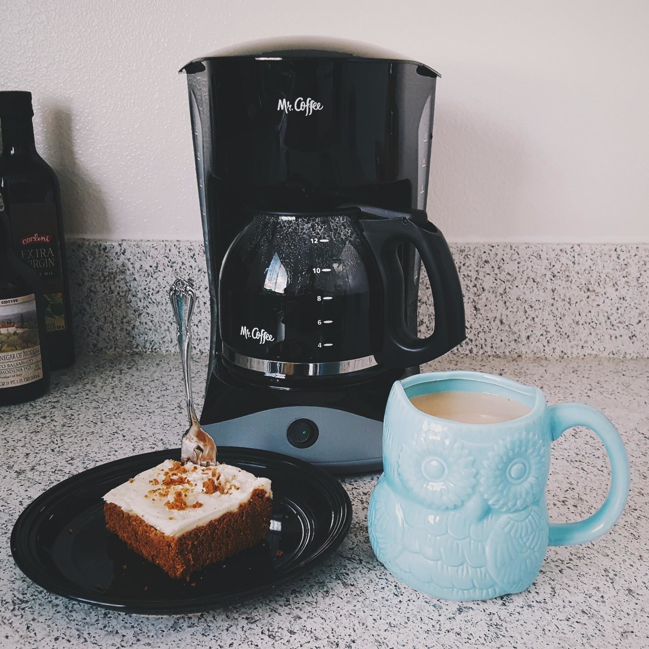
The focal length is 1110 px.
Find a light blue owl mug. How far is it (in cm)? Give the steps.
Pixel: (477, 490)
Edges: (370, 533), (617, 433)
Apparent size = √((617 - 370)² + (533 - 433)²) = 266 px
Physical size ≈ 14.6 cm
Distance from the camera = focal length × physical size / apparent size = 1110 × 14.6 / 266 = 60.9 cm
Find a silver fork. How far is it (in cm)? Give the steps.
Pixel: (193, 434)
Edges: (179, 278), (201, 465)
Apparent size = √((201 - 179)² + (465 - 278)²) = 188 px
Physical size ≈ 12.5 cm
Distance from the camera = focal length × physical size / apparent size = 1110 × 12.5 / 188 = 73.8 cm
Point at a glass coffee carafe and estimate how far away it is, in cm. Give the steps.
Pixel: (333, 294)
Edges: (220, 304), (457, 282)
Apparent size = √((457 - 220)² + (304 - 282)²) = 238 px
Physical size ≈ 15.5 cm
Distance from the camera = focal length × physical size / apparent size = 1110 × 15.5 / 238 = 72.3 cm
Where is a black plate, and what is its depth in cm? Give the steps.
Pixel: (143, 586)
Edges: (13, 556), (351, 519)
Apparent size = √((351 - 13)² + (556 - 519)²) = 340 px
Physical size ≈ 20.0 cm
Distance from the camera = focal length × physical size / apparent size = 1110 × 20.0 / 340 = 65.3 cm
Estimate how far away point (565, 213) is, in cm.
96.9
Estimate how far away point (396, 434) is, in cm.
61.7
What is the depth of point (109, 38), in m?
0.94
